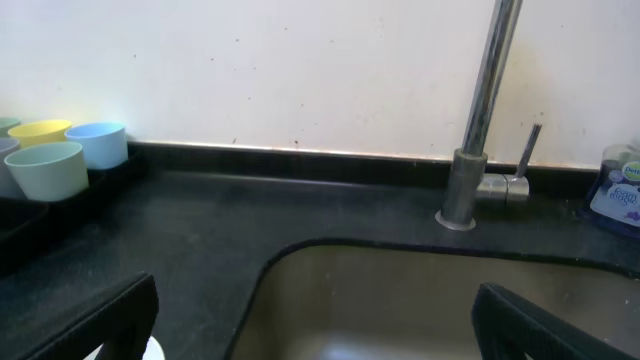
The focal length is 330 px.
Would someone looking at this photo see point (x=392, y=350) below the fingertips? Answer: Yes
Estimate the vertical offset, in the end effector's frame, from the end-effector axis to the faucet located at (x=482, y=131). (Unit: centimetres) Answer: 4.8 cm down
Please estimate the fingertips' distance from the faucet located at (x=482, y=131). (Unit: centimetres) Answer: About 33.5 cm
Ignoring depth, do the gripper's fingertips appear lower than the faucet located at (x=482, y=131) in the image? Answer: Yes
